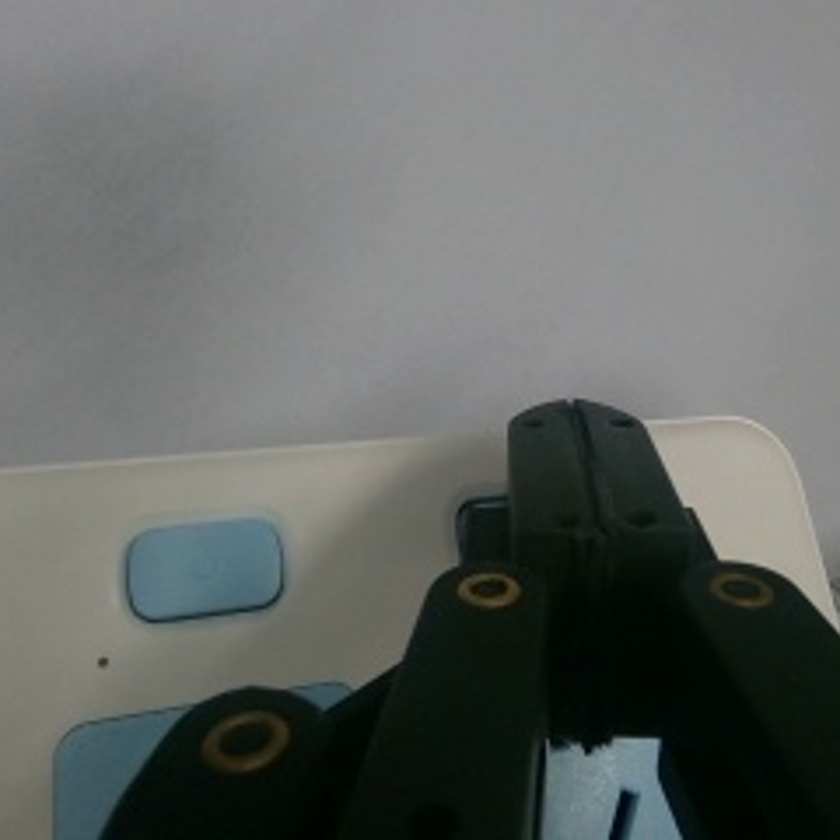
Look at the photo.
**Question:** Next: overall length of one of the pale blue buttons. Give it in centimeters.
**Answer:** 1.9

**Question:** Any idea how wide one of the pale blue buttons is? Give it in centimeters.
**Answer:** 1.2

